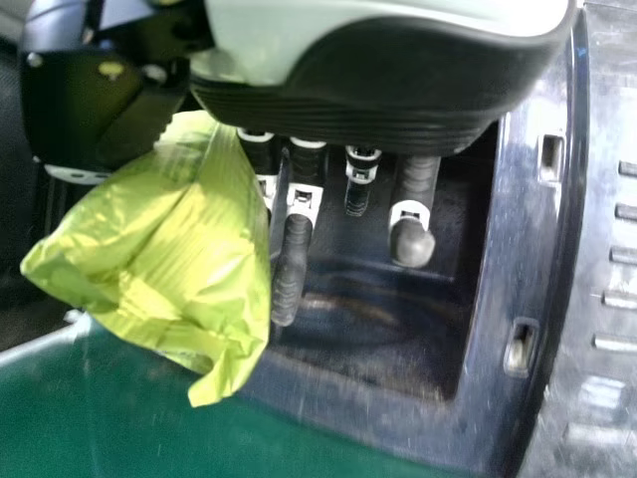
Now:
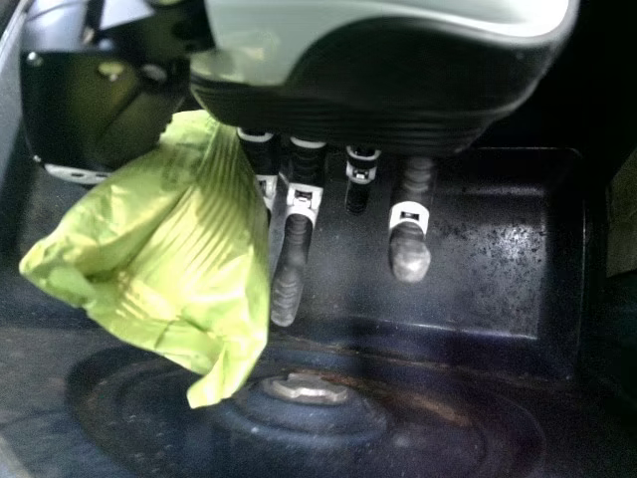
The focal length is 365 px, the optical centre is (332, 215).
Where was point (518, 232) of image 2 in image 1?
[448, 210]
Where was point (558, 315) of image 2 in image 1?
[468, 266]
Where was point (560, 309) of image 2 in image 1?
[470, 262]
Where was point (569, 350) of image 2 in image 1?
[473, 288]
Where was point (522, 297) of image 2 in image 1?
[447, 252]
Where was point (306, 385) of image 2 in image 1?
[315, 300]
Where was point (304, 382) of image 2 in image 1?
[314, 299]
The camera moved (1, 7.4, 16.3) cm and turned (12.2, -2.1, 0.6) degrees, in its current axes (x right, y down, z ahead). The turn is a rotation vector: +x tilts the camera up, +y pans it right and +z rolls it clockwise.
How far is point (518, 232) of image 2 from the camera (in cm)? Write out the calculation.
Match in image 1: (448, 210)
Lens distortion: too large to triangulate
Estimated depth ≈ 28.6 cm
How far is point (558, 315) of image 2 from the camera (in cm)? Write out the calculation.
Match in image 1: (468, 266)
Lens distortion: too large to triangulate
Estimated depth ≈ 24.7 cm
